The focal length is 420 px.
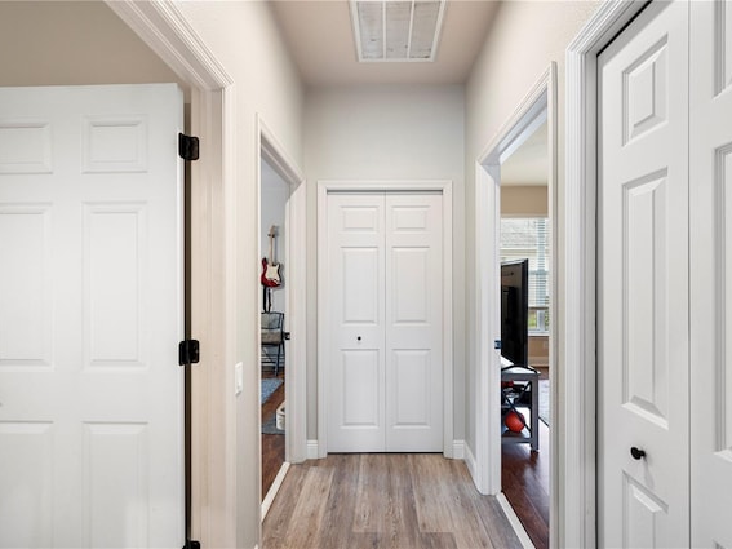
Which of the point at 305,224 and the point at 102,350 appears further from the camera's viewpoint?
the point at 305,224

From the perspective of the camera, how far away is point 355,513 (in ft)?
7.63

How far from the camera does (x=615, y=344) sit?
1.21 meters

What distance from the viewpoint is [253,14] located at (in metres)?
1.91

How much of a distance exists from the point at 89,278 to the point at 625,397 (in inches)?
71.0

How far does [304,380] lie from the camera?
299cm

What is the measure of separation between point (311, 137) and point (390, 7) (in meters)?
1.14

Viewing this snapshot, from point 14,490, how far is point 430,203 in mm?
2676

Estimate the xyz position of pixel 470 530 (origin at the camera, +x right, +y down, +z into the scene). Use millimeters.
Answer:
(546, 1326, 2153)

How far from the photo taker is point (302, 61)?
9.02ft

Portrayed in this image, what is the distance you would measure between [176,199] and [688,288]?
61.2 inches

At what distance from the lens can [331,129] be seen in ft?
10.1

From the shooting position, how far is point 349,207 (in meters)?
3.13

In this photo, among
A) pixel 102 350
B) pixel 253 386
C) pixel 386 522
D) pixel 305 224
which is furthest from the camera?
pixel 305 224

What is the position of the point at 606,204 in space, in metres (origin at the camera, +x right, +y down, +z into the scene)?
(0.73, -0.21, 1.25)

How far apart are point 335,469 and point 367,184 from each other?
202cm

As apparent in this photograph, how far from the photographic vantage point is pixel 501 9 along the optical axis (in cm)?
215

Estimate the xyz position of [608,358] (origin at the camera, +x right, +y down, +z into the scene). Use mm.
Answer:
(737, 254, 1242)

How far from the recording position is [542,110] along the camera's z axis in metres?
1.74

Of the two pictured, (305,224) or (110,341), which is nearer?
(110,341)

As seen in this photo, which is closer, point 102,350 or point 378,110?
point 102,350

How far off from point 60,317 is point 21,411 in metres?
0.37

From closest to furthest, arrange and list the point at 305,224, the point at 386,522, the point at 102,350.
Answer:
the point at 102,350, the point at 386,522, the point at 305,224
